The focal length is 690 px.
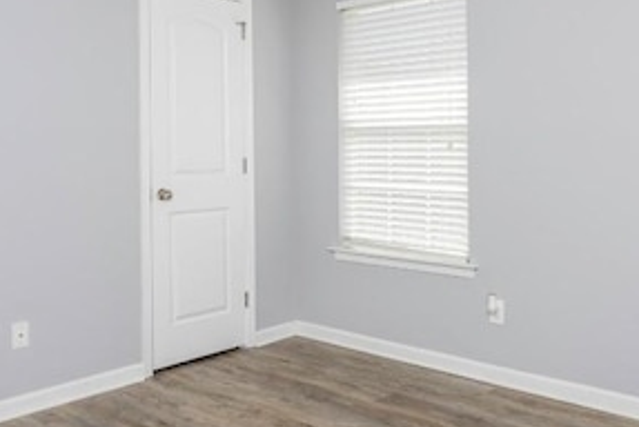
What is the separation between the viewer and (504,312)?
3.64 metres

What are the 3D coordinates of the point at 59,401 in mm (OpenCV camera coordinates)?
(-1273, 918, 3594)

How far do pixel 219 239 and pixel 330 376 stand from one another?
1094mm

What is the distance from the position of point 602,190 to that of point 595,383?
37.0 inches

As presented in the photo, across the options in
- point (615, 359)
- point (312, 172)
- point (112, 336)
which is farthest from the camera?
point (312, 172)

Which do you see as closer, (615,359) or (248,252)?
(615,359)

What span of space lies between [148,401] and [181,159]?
4.43 ft

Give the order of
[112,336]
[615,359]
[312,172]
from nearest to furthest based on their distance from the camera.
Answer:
[615,359], [112,336], [312,172]

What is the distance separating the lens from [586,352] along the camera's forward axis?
333 cm

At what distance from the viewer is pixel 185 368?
411cm

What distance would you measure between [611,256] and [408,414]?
122 cm

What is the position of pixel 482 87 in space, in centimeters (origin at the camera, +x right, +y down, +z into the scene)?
(89, -69, 365)

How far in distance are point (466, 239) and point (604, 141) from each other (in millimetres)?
964

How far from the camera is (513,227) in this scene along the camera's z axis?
3.57 m

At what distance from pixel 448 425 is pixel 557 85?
5.65ft

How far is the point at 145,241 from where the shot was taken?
3.92 m

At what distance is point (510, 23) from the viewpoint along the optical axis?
3495 mm

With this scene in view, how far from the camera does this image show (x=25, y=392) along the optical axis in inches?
137

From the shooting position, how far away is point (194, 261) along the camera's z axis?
419 cm

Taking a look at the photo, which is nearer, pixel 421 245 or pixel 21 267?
pixel 21 267

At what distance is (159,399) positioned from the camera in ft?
11.9

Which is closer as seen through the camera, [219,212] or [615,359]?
[615,359]

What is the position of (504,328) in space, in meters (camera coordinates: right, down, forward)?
(0.99, 0.60, 3.65)
